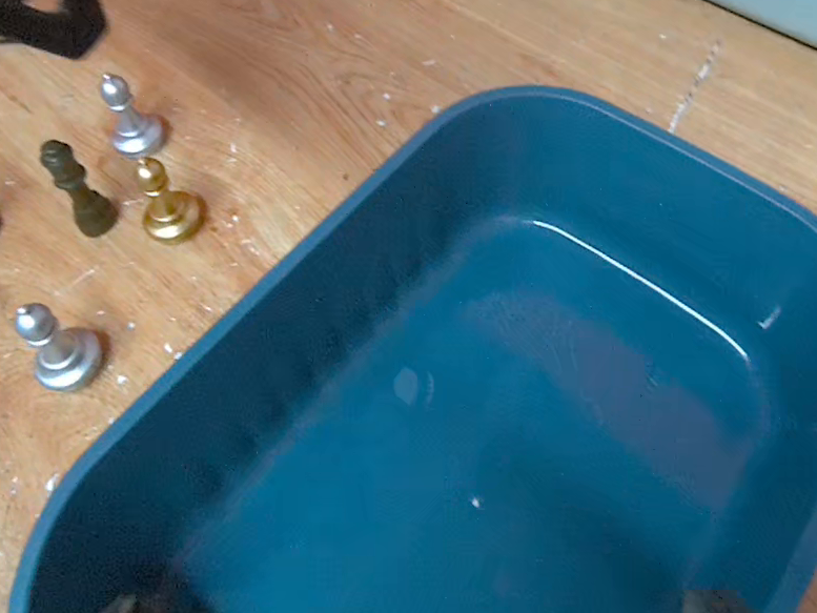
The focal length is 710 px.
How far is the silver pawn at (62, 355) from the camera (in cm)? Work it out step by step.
True size ≈ 3.5 cm
Edge pixels: (17, 331), (96, 374)
Apparent size = √((96 - 17)² + (374 - 331)²) = 90 px
Depth = focal length · true size / apparent size = 710 · 3.5 / 90 = 27.6 cm
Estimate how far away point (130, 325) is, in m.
0.302
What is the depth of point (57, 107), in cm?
38.1
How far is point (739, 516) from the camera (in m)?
0.235
